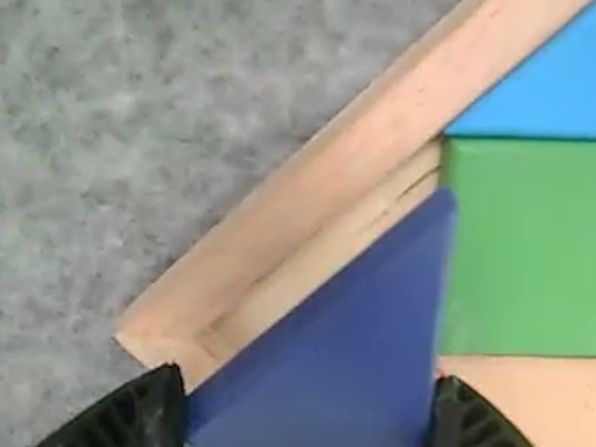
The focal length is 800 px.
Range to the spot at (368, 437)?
around 11.9 centimeters
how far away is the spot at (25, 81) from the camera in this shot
around 12.4 centimeters
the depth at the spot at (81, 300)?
around 14.5 centimeters
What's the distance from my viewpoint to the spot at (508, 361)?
around 15.2 centimeters
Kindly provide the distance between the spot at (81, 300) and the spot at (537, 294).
around 8.1 centimeters
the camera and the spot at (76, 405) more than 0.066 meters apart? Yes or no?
yes
